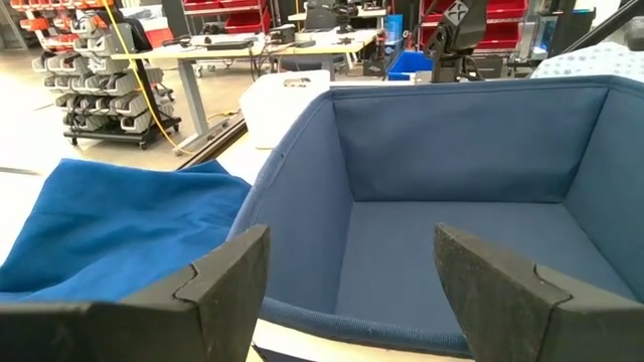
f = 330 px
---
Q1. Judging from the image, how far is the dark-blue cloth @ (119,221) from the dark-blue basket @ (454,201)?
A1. ~33.4 centimetres

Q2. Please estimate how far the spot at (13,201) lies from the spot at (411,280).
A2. ~285.2 centimetres

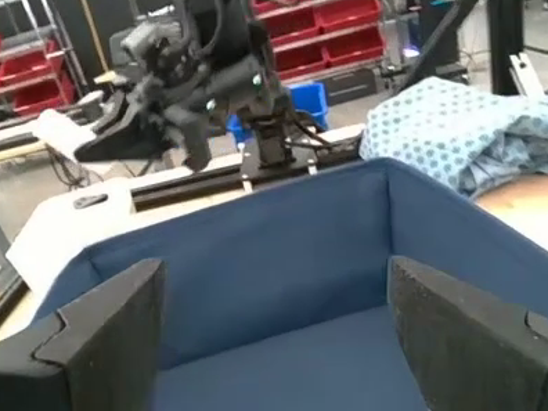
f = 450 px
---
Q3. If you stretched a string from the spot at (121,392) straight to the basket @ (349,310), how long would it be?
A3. ~34.4 centimetres

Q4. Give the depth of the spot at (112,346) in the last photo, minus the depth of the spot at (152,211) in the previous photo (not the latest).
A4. -22.2 centimetres

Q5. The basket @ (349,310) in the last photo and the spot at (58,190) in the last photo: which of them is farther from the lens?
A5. the spot at (58,190) in the last photo

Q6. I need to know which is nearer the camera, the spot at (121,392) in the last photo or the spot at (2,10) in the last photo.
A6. the spot at (121,392) in the last photo

